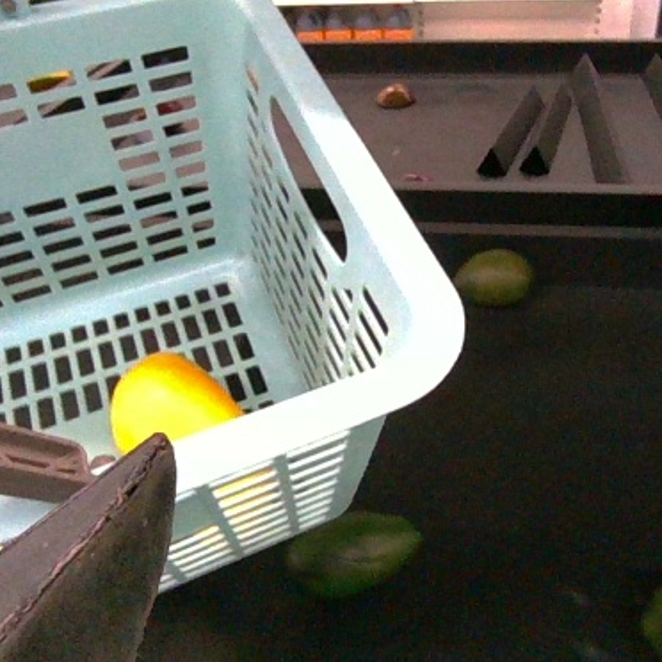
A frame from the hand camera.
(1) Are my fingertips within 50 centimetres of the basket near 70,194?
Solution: Yep
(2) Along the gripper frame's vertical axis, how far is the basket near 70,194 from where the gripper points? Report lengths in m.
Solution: 0.084 metres down
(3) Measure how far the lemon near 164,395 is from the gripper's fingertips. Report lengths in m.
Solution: 0.302 metres
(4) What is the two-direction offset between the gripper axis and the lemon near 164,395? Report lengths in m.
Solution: 0.136 metres left; 0.156 metres down
